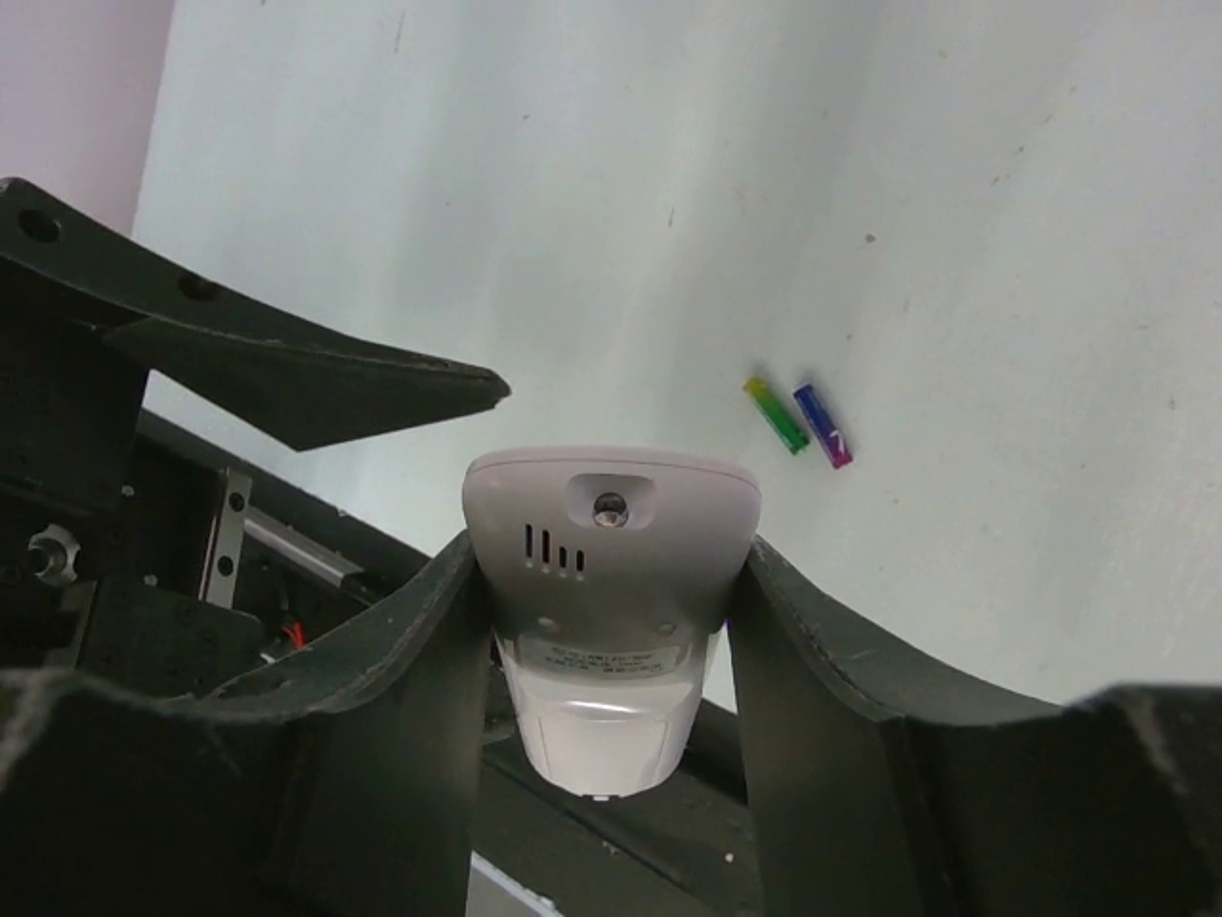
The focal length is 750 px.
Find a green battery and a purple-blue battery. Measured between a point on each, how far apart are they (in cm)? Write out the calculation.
Green battery: at (770, 405), depth ≈ 37.1 cm
Purple-blue battery: at (816, 415), depth ≈ 36.0 cm
Offset in the image plane ≈ 2.1 cm
Depth offset = 37.1 - 36.0 = 1.1 cm
Straight-line distance = sqrt(offset in the image plane^2 + depth offset^2) = sqrt(2.1^2 + 1.1^2) = 2.4 cm
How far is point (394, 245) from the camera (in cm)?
48.6
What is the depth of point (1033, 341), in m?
0.32
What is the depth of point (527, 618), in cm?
12.8
